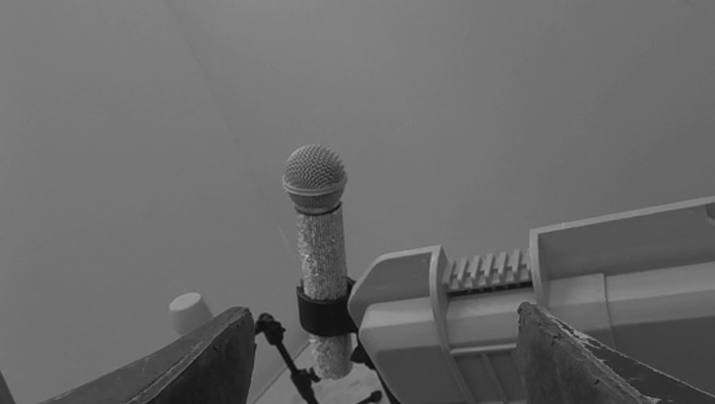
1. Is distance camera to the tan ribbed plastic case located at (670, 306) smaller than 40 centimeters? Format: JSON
{"result": true}
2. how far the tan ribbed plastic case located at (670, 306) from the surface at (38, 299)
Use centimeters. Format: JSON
{"result_cm": 81}
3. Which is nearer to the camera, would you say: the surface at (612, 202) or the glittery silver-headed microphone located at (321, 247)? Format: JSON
{"result": "glittery silver-headed microphone located at (321, 247)"}
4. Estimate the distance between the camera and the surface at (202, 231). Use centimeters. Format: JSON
{"result_cm": 99}
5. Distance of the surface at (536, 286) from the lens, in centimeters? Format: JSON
{"result_cm": 27}
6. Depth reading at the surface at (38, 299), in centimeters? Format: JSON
{"result_cm": 80}
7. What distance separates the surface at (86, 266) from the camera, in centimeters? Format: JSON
{"result_cm": 85}
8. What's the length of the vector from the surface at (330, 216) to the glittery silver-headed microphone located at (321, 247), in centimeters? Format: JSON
{"result_cm": 3}
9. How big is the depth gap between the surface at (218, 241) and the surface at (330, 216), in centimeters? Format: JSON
{"result_cm": 55}
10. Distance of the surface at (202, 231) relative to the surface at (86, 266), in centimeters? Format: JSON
{"result_cm": 20}
